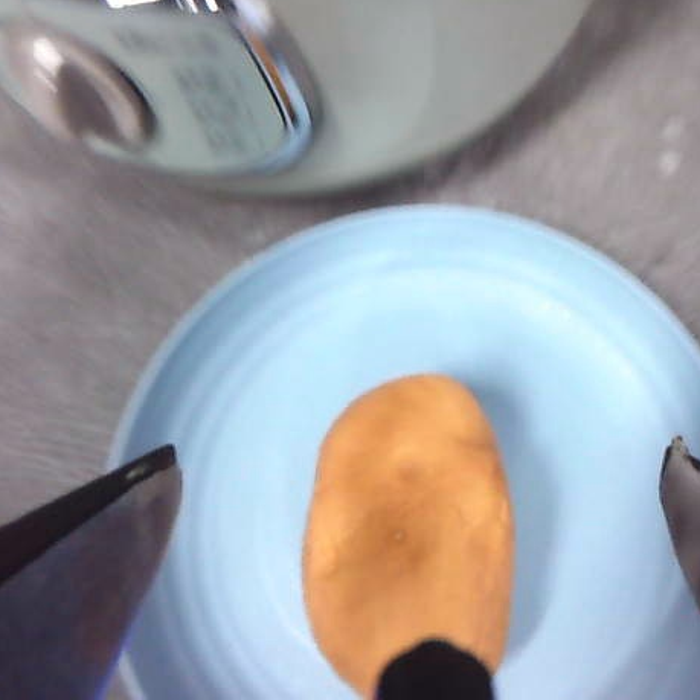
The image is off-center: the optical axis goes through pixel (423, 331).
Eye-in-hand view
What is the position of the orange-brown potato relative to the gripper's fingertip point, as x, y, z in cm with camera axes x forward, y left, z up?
(4.2, 0.4, -2.4)

